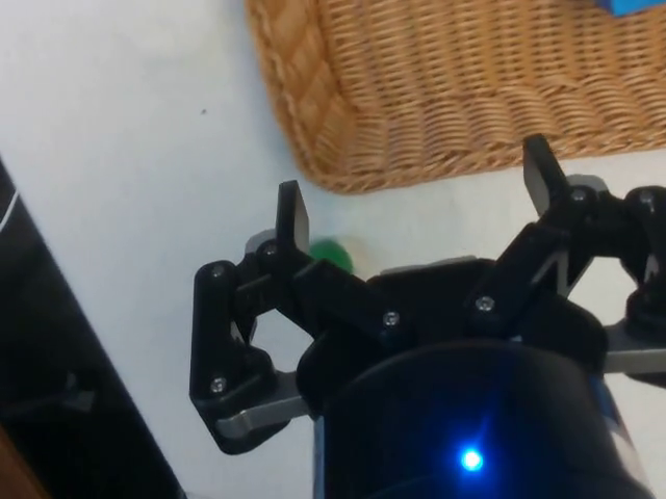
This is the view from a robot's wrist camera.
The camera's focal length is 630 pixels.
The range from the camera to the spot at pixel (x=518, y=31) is 390 mm.
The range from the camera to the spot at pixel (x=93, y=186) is 487 mm.
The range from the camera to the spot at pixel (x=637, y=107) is 389 mm.
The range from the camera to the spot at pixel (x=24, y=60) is 440 mm.
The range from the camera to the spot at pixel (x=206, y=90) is 438 mm.
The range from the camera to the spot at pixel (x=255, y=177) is 470 mm.
